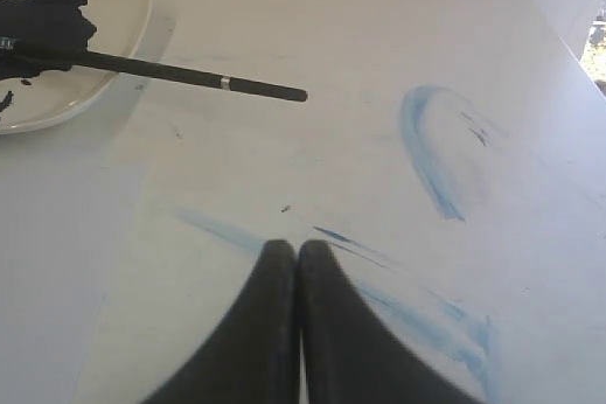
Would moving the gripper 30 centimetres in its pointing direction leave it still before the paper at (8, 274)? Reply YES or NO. NO.
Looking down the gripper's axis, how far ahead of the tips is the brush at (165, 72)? About 29.4 centimetres.
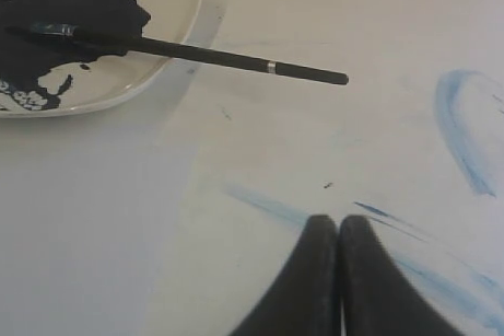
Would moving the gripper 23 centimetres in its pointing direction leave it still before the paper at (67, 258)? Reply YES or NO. NO.
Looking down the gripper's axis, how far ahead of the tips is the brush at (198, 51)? About 30.1 centimetres.
